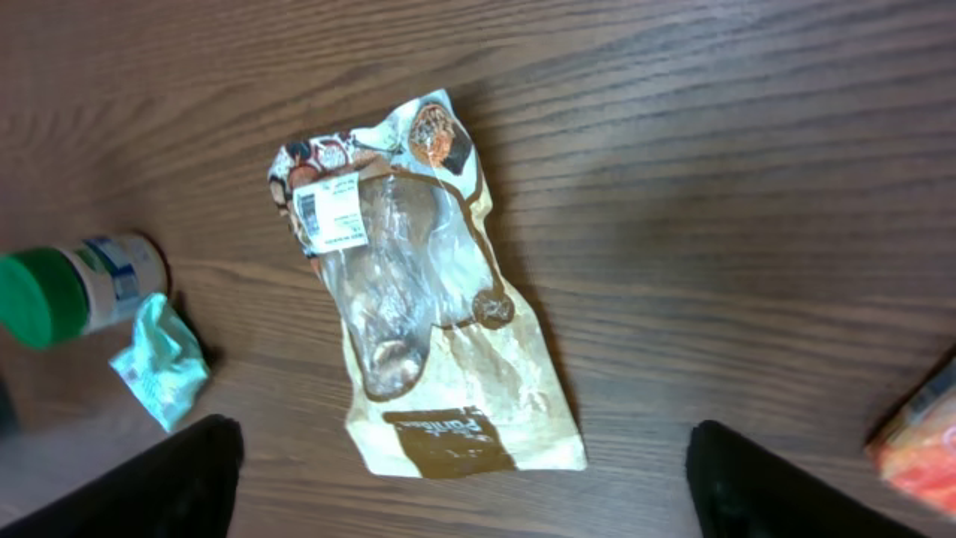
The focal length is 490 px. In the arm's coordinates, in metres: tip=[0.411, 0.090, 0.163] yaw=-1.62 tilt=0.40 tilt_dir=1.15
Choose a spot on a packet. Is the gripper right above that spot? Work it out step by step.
Packet: pixel (459, 413)
Where the gripper would land: (597, 248)
Gap right in the image: about -0.065 m
Gap up in the image: about -0.096 m
Image right, in the arm's axes = (cos(yaw), sin(yaw)) = (cos(-1.62), sin(-1.62)) = (-0.049, -0.999)
Image up, in the arm's axes = (-sin(yaw), cos(yaw)) = (0.999, -0.049)
Move = gap right * image right + gap up * image up = -0.065 * (-0.049, -0.999) + (-0.096) * (0.999, -0.049) = (-0.093, 0.070) m
New position = tip + move = (0.411, 0.090) + (-0.093, 0.070) = (0.318, 0.160) m
Distance to move = sqrt((-0.093)^2 + 0.070^2) = 0.116 m
Lined up (within 0.02 m)? 0.116 >= 0.02, so no
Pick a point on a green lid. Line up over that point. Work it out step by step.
Green lid: pixel (45, 308)
Where the gripper would land: (597, 248)
Gap right in the image: about -0.331 m
Gap up in the image: about -0.055 m
Image right, in the arm's axes = (cos(yaw), sin(yaw)) = (cos(-1.62), sin(-1.62)) = (-0.049, -0.999)
Image up, in the arm's axes = (-sin(yaw), cos(yaw)) = (0.999, -0.049)
Move = gap right * image right + gap up * image up = -0.331 * (-0.049, -0.999) + (-0.055) * (0.999, -0.049) = (-0.039, 0.333) m
New position = tip + move = (0.411, 0.090) + (-0.039, 0.333) = (0.372, 0.423) m
Distance to move = sqrt((-0.039)^2 + 0.333^2) = 0.335 m
Already lined up (within 0.02 m)? 0.335 >= 0.02, so no
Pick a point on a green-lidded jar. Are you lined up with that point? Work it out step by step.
Green-lidded jar: pixel (75, 289)
Where the gripper would land: (597, 248)
Gap right in the image: about -0.326 m
Gap up in the image: about -0.046 m
Image right, in the arm's axes = (cos(yaw), sin(yaw)) = (cos(-1.62), sin(-1.62)) = (-0.049, -0.999)
Image up, in the arm's axes = (-sin(yaw), cos(yaw)) = (0.999, -0.049)
Move = gap right * image right + gap up * image up = -0.326 * (-0.049, -0.999) + (-0.046) * (0.999, -0.049) = (-0.030, 0.328) m
New position = tip + move = (0.411, 0.090) + (-0.030, 0.328) = (0.381, 0.418) m
Distance to move = sqrt((-0.030)^2 + 0.328^2) = 0.329 m
Lined up (within 0.02 m)? 0.329 >= 0.02, so no
